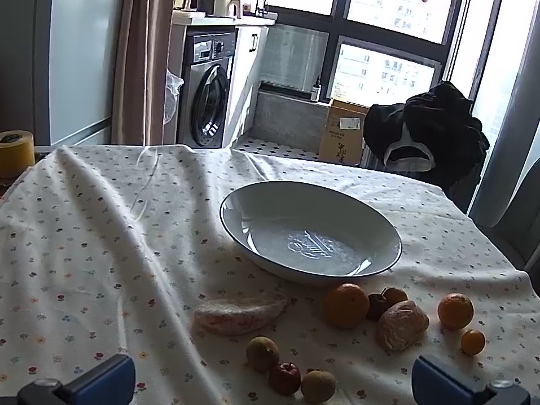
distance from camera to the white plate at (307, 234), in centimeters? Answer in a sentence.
Looking through the camera, the white plate at (307, 234) is about 50.2cm away.

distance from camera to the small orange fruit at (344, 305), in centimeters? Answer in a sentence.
Looking through the camera, the small orange fruit at (344, 305) is about 36.7cm away.

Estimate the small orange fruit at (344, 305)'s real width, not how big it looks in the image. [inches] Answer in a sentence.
The true width of the small orange fruit at (344, 305) is 1.7in.

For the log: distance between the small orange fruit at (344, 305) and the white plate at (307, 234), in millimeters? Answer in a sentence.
The 3D distance between the small orange fruit at (344, 305) and the white plate at (307, 234) comes to 154mm.

